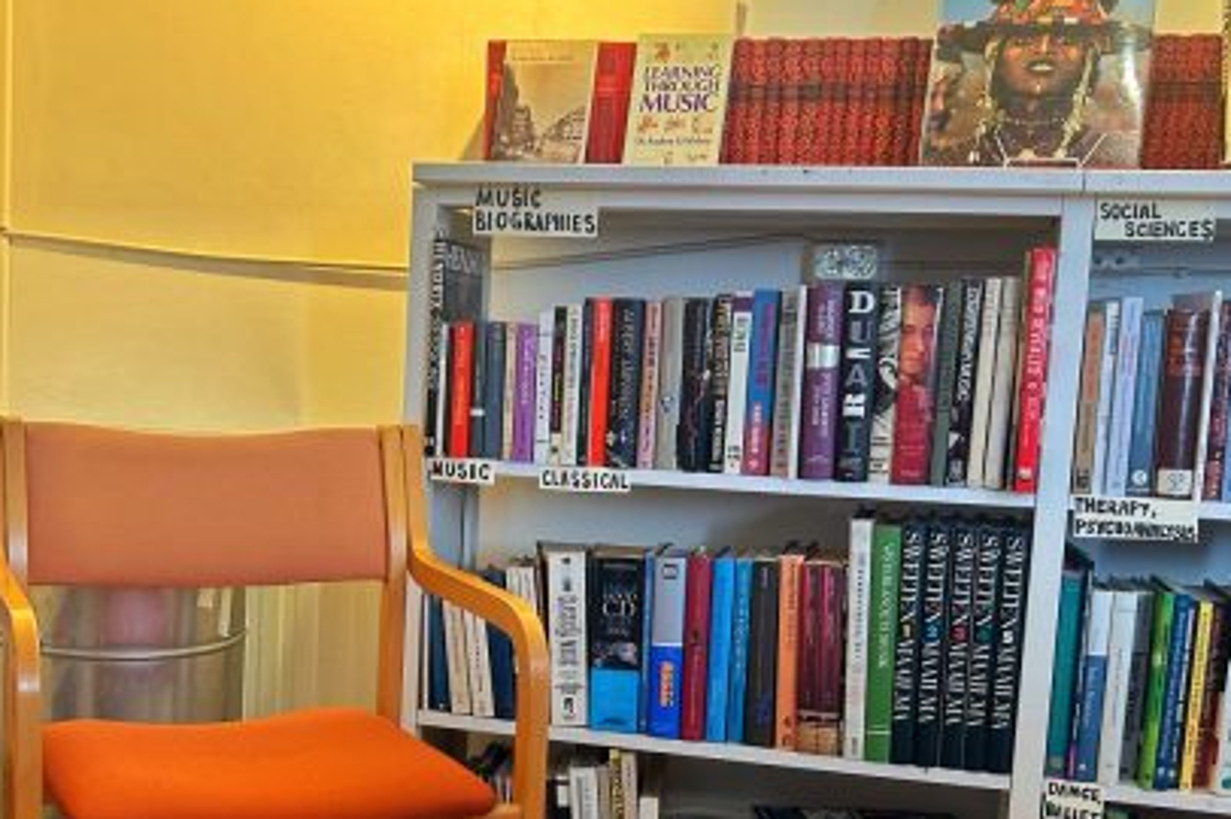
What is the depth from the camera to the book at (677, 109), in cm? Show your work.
Edge pixels: (677, 35), (677, 166)
Actual size across the view ≈ 18.4 cm
Size in the image = 166 - 35 = 131 px
Focal length ≈ 1640 px
Depth = focal length · actual size / size in the image = 1640 · 18.4 / 131 = 230.4 cm
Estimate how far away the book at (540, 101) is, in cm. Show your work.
Edge pixels: (540, 40), (540, 163)
Actual size across the view ≈ 17.8 cm
Size in the image = 163 - 40 = 123 px
Depth = focal length · actual size / size in the image = 1640 · 17.8 / 123 = 237.3 cm
